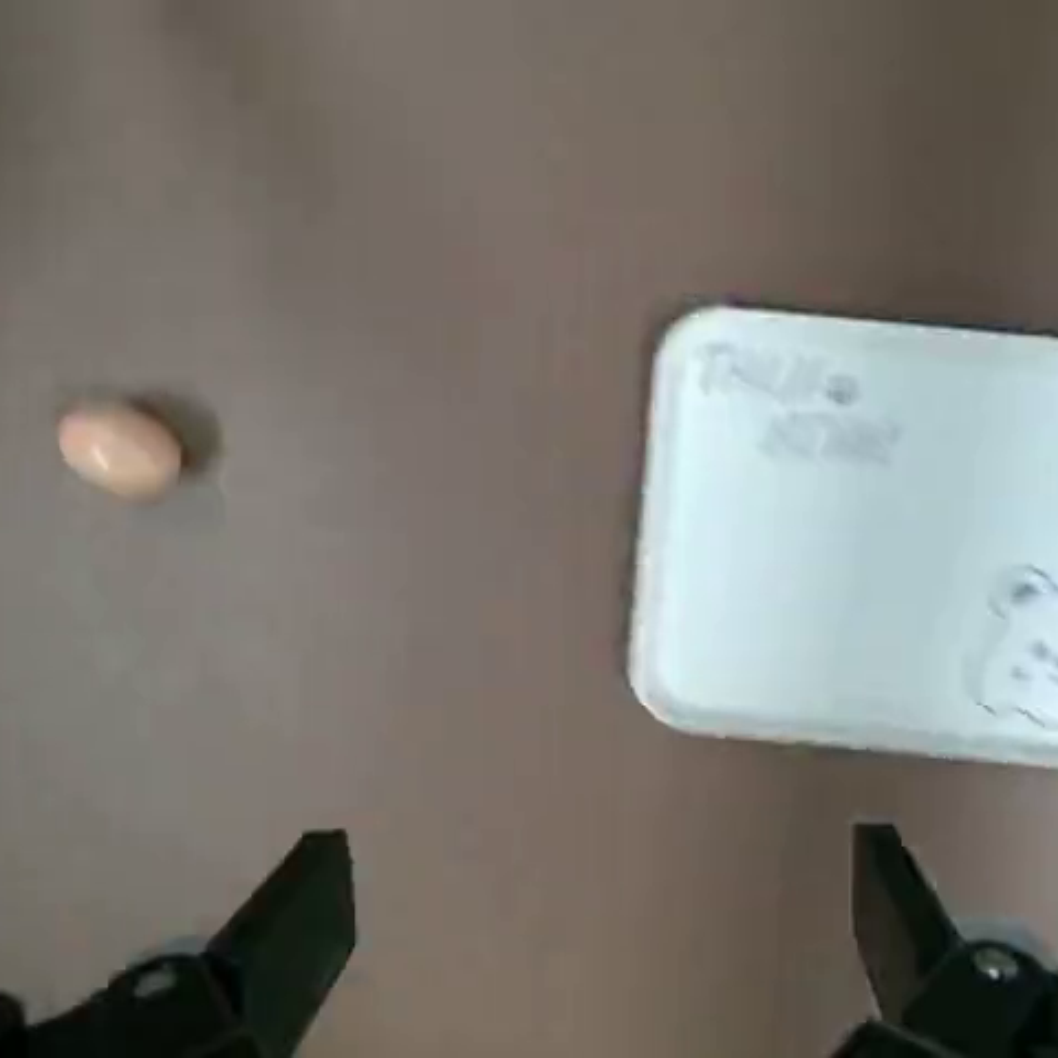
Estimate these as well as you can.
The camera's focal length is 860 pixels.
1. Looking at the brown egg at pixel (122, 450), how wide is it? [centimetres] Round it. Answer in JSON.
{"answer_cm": 4}
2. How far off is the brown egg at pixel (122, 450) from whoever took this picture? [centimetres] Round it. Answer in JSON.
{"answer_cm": 43}
